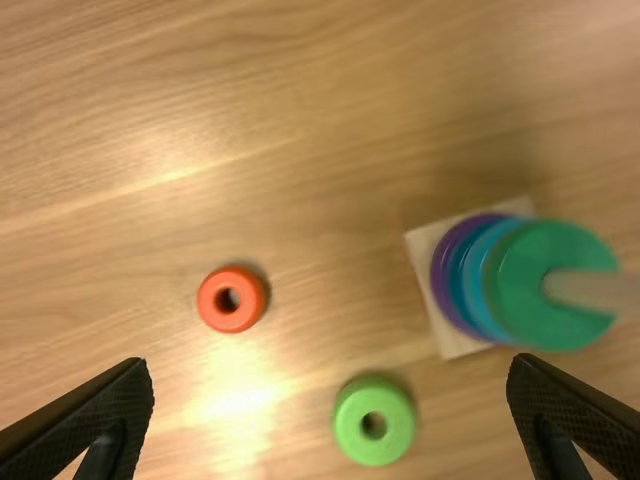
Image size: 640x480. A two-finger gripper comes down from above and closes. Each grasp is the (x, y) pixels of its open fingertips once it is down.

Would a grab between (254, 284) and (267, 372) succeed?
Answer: No

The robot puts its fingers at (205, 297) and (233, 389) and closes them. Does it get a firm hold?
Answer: No

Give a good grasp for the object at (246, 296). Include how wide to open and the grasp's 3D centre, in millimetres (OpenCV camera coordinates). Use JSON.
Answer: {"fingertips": [[218, 254], [251, 343]], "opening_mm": 64, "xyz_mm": [-59, 41, 263]}

